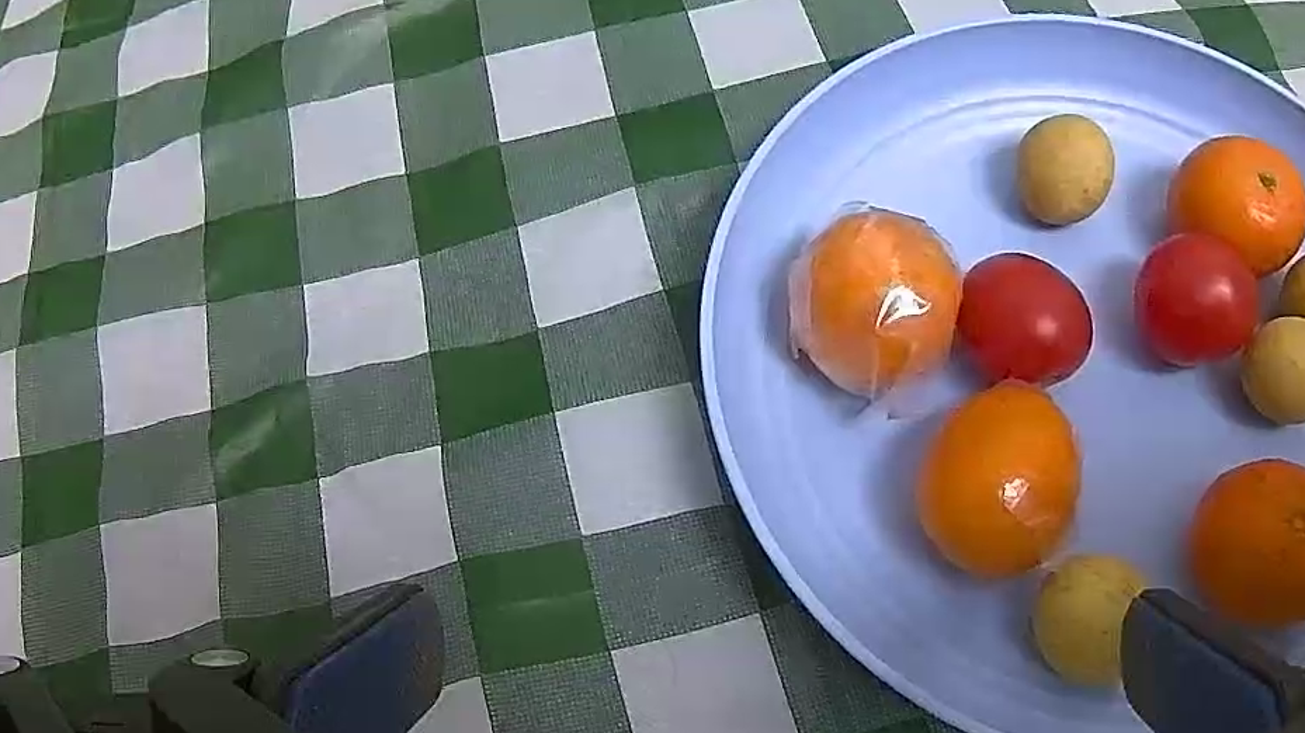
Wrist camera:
**Would a ruler show the plastic-wrapped orange fruit at pixel column 1000, row 475 as wider than 0.02 m?**
Yes.

**Report the depth value at the tangerine at pixel column 1274, row 532. Tell me briefly.**
About 0.198 m from the camera.

**Using depth, how far is the round pale-blue plate at pixel column 915, row 127 from the tangerine at pixel column 1274, row 532? Tell me briefly.**
About 0.135 m.

**Can you tell me whether the plastic-wrapped orange fruit at pixel column 1000, row 475 or the round pale-blue plate at pixel column 915, row 127 is closer to the camera? Tell me briefly.**
The plastic-wrapped orange fruit is nearer the lens.

